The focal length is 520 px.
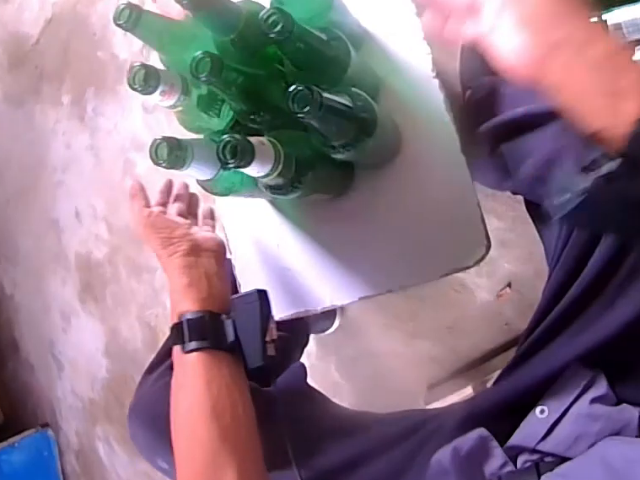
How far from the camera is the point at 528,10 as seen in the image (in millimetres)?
260

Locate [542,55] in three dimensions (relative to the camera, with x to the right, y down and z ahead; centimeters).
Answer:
(12.6, -10.5, 26.5)

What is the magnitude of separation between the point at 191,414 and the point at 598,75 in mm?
391

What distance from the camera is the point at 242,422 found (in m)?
0.42

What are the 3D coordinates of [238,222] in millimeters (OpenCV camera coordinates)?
(-108, -22, 677)

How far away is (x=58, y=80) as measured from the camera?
1.08 m

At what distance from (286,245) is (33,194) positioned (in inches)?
31.38

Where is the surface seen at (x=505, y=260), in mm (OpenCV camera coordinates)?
(292, 36, 789)

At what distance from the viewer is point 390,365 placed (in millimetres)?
866

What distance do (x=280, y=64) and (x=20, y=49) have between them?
1.03 metres

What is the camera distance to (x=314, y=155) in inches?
19.59

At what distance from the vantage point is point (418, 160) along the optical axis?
59.1 cm

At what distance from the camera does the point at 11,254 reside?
1151 millimetres

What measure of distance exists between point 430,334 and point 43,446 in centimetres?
99.1

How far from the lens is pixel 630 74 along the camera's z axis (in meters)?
0.24

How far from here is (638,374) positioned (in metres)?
0.36
